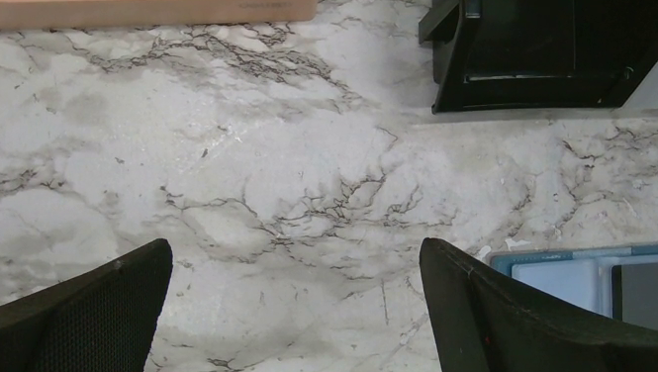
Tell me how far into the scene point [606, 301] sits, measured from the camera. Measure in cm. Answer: Somewhere near 29.7 cm.
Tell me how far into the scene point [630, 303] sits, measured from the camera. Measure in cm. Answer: Somewhere near 29.6 cm.
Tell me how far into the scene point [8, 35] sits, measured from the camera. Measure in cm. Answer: Somewhere near 26.8 cm.
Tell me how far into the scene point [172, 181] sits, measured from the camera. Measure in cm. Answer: Somewhere near 27.9 cm.
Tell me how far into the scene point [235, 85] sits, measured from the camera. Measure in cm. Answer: Somewhere near 28.1 cm.
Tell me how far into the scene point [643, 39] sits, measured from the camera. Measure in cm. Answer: Somewhere near 23.7 cm.
